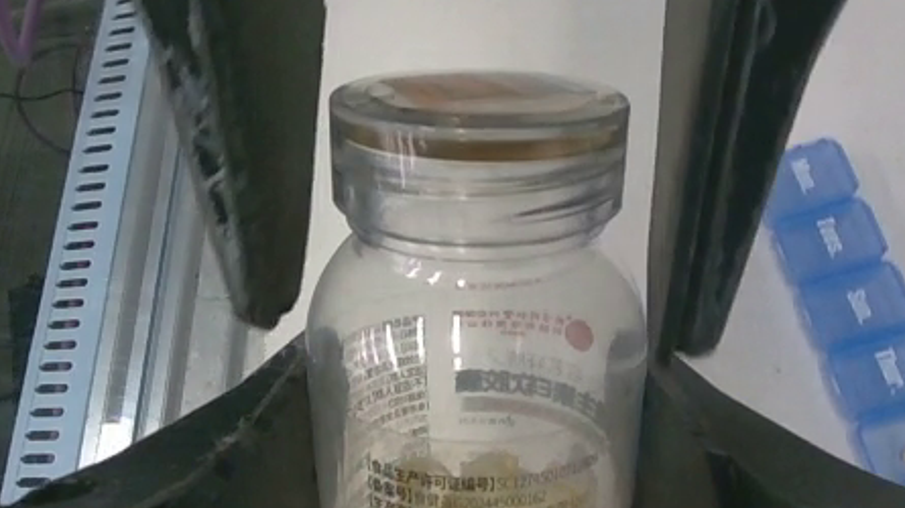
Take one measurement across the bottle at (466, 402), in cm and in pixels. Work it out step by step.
Physical size ~ 4.6 cm
Opposite edges: (312, 402), (639, 402)
Apparent size = 639 - 312 = 327 px
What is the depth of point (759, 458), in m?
0.09
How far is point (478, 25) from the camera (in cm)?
41.0
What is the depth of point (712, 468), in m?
0.09
